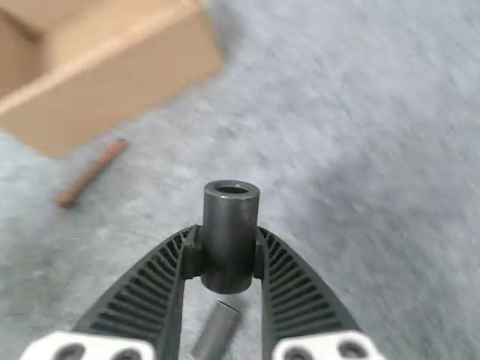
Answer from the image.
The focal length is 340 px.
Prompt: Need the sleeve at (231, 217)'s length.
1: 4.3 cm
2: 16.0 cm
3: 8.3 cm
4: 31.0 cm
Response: 1: 4.3 cm

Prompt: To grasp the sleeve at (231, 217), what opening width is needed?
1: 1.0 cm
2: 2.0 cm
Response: 2: 2.0 cm

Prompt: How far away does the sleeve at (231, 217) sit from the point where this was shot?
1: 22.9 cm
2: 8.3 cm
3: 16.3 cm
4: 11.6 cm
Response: 4: 11.6 cm

